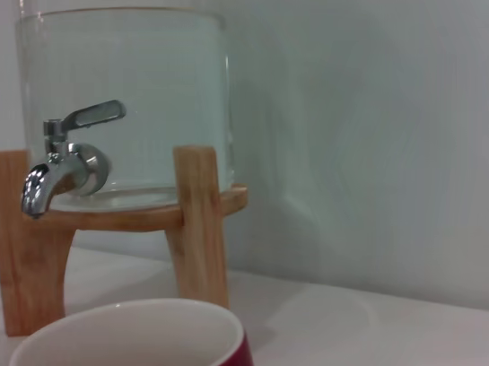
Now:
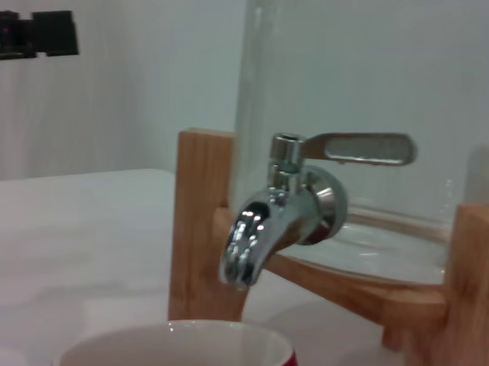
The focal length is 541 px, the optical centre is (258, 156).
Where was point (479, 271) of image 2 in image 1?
[189, 179]
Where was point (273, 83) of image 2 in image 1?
[43, 96]
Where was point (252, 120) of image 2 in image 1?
[35, 126]
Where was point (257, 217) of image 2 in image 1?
[39, 173]
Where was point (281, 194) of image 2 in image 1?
[56, 156]
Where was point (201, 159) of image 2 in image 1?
[5, 170]
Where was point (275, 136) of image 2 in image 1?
[44, 121]
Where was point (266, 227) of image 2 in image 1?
[47, 177]
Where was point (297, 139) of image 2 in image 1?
[59, 120]
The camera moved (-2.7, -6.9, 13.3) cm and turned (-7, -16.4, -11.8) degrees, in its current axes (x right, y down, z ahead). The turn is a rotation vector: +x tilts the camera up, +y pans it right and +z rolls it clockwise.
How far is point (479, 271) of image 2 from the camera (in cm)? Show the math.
Same point in image 1: (189, 179)
Lens distortion: small
Without the rotation = (189, 179) rotated by (7, 16.4, 11.8) degrees = (348, 114)
Parallax in y = 114 - 271 = -157 px
Pixels from centre = 114 - 156 = -42 px
Depth = (focal length · move down - pixels from centre · move ahead) / parallax = (541 · (-6.9) - (-42) · 13.3) / (-157) = (-3732.9 - (-558.6)) / (-157) = -3174.3 / (-157) = 20.2 cm
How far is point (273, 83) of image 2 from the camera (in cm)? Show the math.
Same point in image 1: (43, 96)
Lens distortion: small
Without the rotation = (43, 96) rotated by (7, 16.4, 11.8) degrees = (227, 8)
Parallax in y = 8 - 83 = -75 px
Pixels from centre = 8 - 156 = -148 px
Depth = (focal length · move down - pixels from centre · move ahead) / parallax = (541 · (-6.9) - (-148) · 13.3) / (-75) = (-3732.9 - (-1968.4)) / (-75) = -1764.5 / (-75) = 23.5 cm
